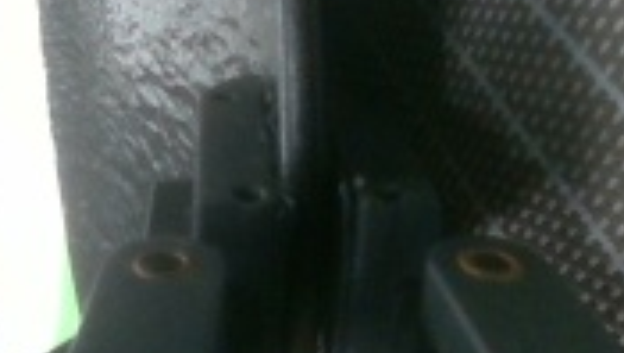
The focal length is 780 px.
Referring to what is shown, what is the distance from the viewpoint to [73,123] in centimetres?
22.3

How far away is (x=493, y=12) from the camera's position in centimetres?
9.5

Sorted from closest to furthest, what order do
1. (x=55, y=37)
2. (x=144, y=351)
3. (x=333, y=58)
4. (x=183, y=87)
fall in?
(x=144, y=351)
(x=333, y=58)
(x=183, y=87)
(x=55, y=37)

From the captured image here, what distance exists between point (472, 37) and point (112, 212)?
12.9 cm

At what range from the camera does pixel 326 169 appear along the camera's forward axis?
84mm

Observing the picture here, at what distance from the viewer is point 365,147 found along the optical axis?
0.272 ft

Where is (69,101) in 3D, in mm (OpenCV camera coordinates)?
(-72, -22, 223)

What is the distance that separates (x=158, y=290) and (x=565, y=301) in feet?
0.109

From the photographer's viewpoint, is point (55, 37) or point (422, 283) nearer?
point (422, 283)

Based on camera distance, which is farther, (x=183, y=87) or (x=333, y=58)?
(x=183, y=87)

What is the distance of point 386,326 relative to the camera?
8.1cm

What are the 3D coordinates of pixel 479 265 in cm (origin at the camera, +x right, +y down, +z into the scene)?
(1.5, 0.8, 7.3)

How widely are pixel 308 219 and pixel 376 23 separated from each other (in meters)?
0.029

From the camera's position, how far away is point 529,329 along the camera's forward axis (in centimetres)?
6.3

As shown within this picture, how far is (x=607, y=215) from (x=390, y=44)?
0.031 meters

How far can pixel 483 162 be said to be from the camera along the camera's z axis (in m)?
0.088

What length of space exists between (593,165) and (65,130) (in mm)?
177

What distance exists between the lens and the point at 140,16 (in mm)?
181

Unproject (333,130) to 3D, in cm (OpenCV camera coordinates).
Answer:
(0.2, -0.5, 8.6)

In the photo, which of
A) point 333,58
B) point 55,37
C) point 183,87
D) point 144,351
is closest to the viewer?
point 144,351

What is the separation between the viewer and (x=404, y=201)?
75 mm

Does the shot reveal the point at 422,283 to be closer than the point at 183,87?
Yes
